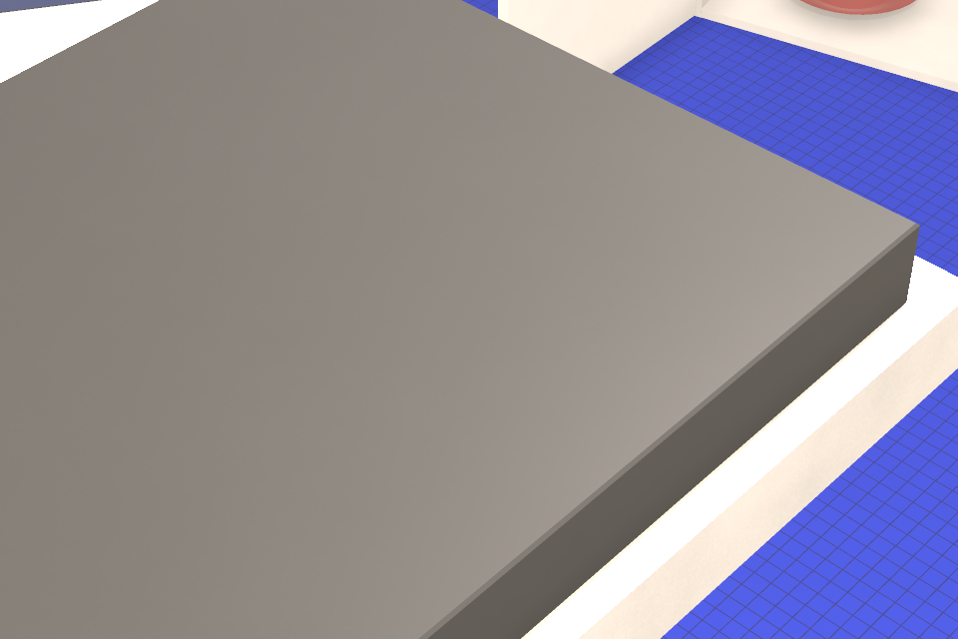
Estimate the real-world distance between the spot at pixel [931, 629] and the spot at pixel [283, 309]. I need it in centimeters.
Answer: 122.3 centimetres
Tell me which of the spot at pixel [931, 629] and the spot at pixel [717, 264] is more distant from the lens.
Answer: The spot at pixel [931, 629]
Depth reading at the spot at pixel [347, 71]? I need it in centimeters.
Answer: 51.2 centimetres
What is the direct line distance between the spot at pixel [717, 264] and the spot at pixel [743, 608]? I need it in centimeters.
Answer: 117.1 centimetres
